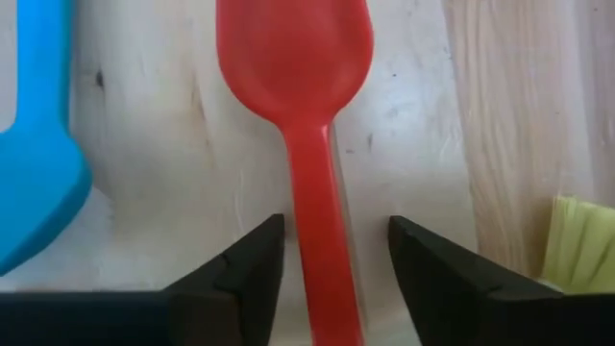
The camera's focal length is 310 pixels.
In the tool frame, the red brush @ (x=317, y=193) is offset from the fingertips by 0.3 inches left, 0.6 inches up and 0.2 inches back.
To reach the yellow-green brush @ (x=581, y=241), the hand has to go right.
